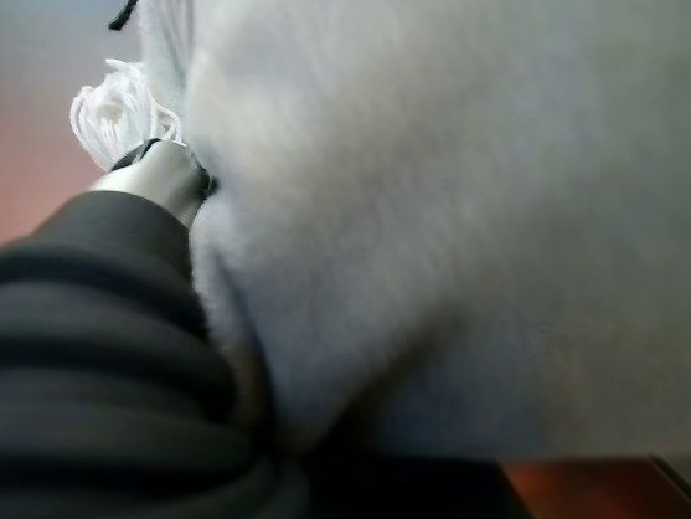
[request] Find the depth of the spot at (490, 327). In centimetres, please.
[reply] 7.2 centimetres
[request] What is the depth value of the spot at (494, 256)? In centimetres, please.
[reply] 6.8 centimetres
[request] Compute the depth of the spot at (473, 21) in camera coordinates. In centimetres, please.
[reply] 6.1 centimetres
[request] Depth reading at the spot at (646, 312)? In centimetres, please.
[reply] 7.2 centimetres
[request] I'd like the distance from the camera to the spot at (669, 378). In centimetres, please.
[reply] 7.6 centimetres
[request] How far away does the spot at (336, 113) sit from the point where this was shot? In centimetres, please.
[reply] 6.5 centimetres
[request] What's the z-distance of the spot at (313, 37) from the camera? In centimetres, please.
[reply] 6.4 centimetres
